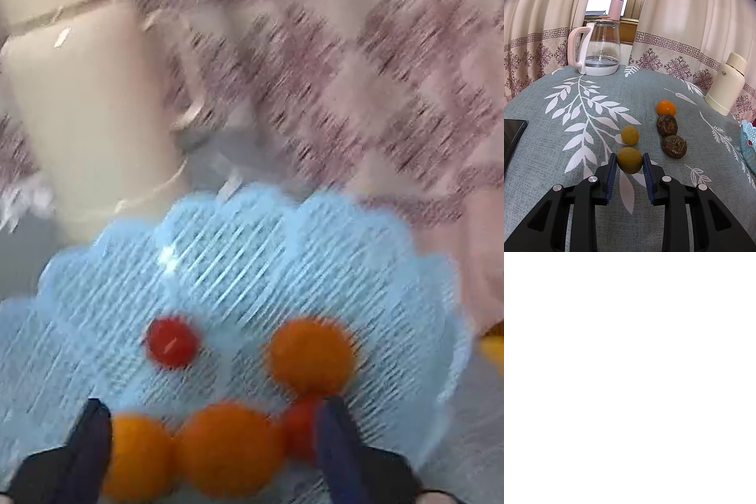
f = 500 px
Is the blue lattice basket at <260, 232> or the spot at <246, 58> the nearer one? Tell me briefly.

The blue lattice basket at <260, 232>.

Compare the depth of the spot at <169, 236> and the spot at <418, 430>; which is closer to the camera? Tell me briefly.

The spot at <418, 430>.

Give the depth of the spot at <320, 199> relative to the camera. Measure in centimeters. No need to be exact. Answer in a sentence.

I'd estimate 26 cm.

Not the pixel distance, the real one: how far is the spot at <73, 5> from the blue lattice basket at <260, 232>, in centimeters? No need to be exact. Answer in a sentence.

I'd say 22 cm.

